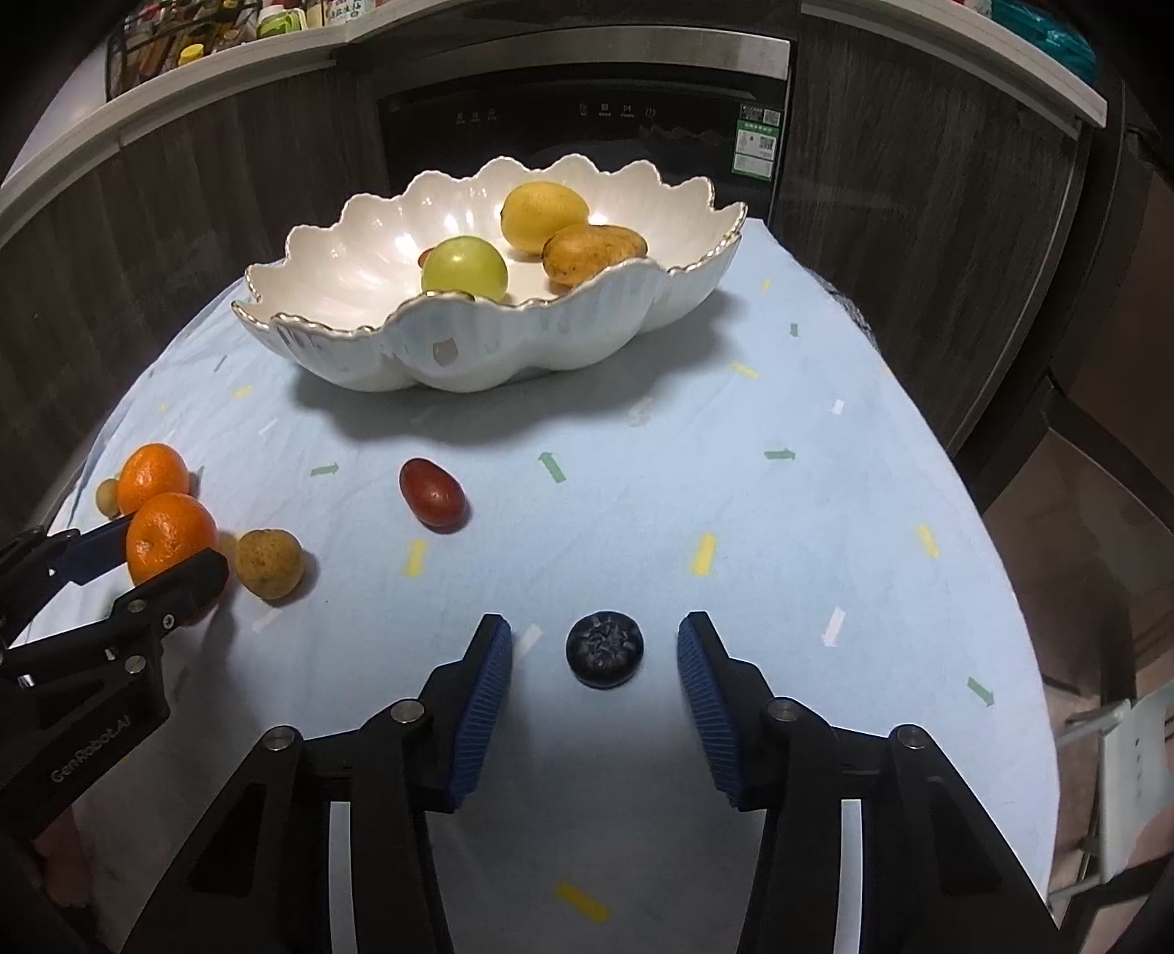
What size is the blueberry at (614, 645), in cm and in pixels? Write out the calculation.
Actual span ≈ 2.1 cm
Edge pixels: (569, 664), (641, 635)
Span in pixels = √((641 − 569)² + (664 − 635)²) = 78 px
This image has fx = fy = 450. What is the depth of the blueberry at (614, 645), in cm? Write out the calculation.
Distance from the camera = focal length × actual span ÷ span in pixels = 450 × 2.1 ÷ 78 = 12.1 cm
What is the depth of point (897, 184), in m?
0.29
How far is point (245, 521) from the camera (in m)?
0.15
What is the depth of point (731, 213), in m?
0.20
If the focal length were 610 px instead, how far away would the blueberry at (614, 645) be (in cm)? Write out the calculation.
Distance from the camera = focal length × actual span ÷ span in pixels = 610 × 2.1 ÷ 78 = 16.4 cm
